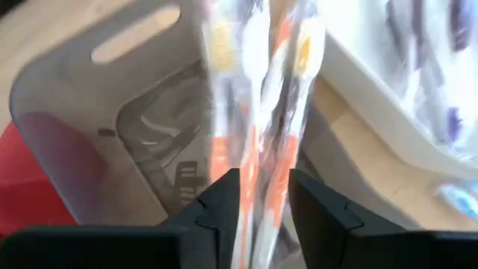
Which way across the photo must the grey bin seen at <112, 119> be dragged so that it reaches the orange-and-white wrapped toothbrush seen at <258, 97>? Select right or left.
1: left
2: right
2
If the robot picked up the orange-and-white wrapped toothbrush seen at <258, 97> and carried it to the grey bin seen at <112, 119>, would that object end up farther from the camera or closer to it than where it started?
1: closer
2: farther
2
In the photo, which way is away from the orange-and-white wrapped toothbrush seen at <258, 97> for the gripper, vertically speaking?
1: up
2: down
2
